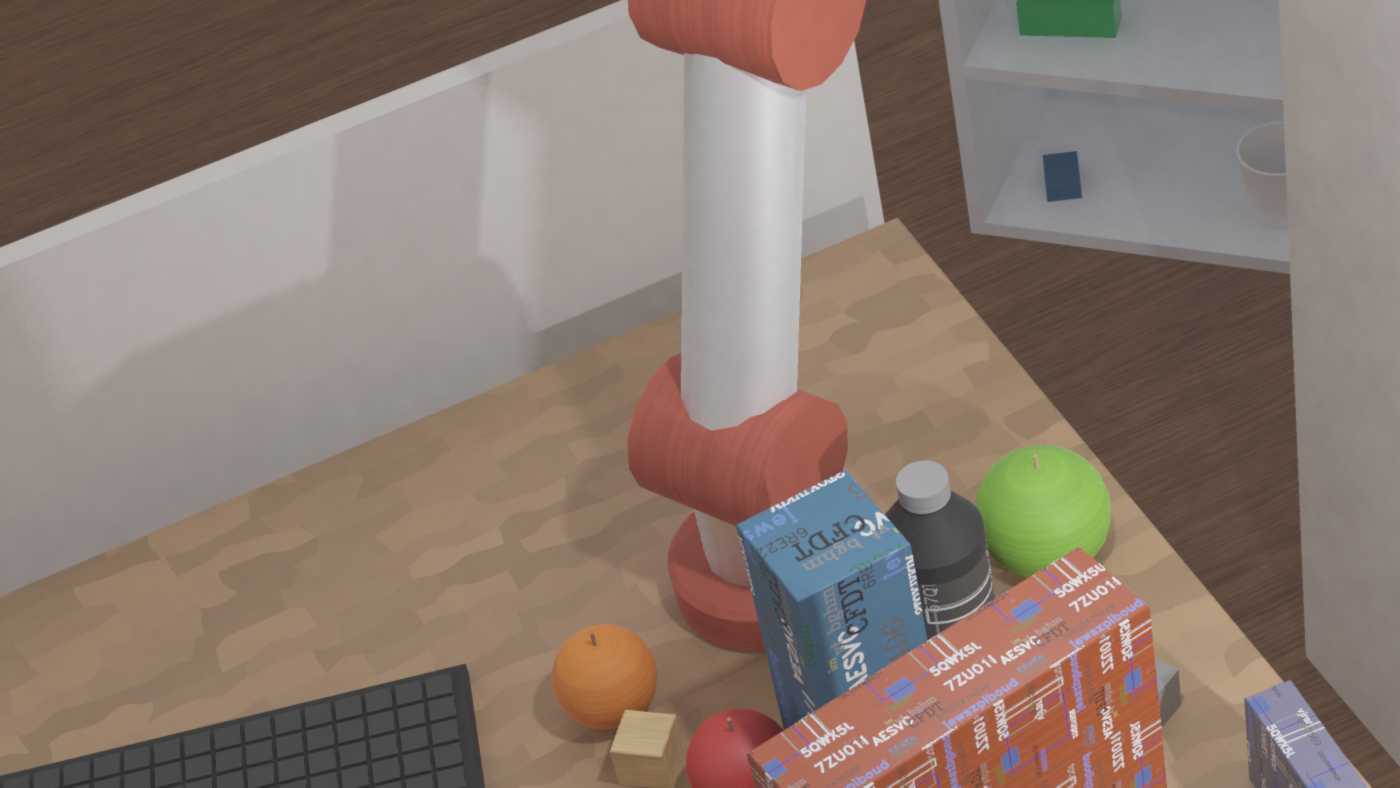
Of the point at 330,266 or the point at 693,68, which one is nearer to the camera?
the point at 693,68

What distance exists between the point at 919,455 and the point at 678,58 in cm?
32.2

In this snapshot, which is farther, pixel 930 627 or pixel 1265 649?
pixel 1265 649

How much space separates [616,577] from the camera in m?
1.82

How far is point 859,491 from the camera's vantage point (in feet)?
5.12

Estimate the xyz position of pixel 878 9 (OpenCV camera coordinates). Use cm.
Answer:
(21.0, -45.2, 336.8)

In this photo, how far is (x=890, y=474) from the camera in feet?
6.04

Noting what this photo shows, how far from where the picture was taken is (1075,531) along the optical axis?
1706 mm

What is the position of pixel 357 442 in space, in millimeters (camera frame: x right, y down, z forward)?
(-242, 34, 2026)

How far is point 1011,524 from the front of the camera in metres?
1.71

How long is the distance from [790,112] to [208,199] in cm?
46.2

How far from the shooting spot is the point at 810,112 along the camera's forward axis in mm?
2014

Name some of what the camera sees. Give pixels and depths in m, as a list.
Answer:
- box [829, 593]: 1.519 m

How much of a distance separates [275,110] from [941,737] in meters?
2.29

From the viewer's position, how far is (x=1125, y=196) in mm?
3024

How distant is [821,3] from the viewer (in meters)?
1.54

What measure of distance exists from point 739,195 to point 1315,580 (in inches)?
40.97
